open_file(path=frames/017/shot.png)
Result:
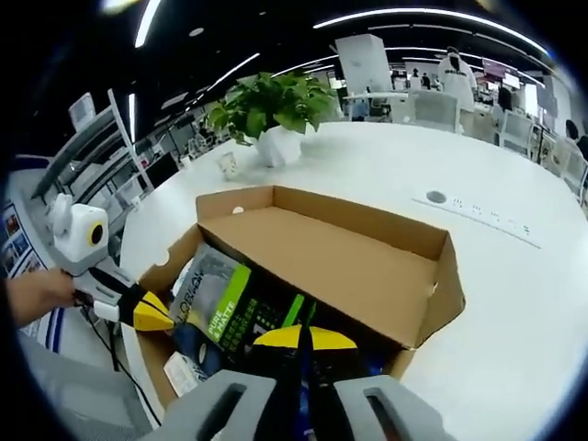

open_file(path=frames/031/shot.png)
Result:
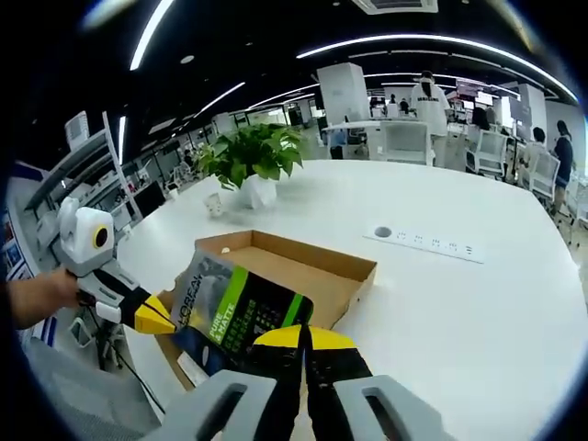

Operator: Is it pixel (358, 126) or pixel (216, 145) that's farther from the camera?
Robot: pixel (358, 126)
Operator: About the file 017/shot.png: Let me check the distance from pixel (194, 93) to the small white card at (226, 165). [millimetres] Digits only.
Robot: 6428
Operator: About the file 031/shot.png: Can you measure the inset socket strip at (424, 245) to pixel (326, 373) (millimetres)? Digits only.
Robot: 391
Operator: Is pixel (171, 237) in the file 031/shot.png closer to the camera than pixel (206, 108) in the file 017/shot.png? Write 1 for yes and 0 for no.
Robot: 1
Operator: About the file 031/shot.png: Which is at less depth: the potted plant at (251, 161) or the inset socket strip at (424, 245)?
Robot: inset socket strip
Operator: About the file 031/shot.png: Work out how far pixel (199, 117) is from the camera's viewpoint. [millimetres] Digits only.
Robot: 5124
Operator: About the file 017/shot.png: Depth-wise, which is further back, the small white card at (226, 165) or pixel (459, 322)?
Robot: small white card at (226, 165)
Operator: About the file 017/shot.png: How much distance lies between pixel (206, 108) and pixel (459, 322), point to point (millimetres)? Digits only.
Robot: 7469
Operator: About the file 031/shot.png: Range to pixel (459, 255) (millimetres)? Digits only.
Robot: 305
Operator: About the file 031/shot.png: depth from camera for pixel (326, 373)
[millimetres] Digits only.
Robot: 61
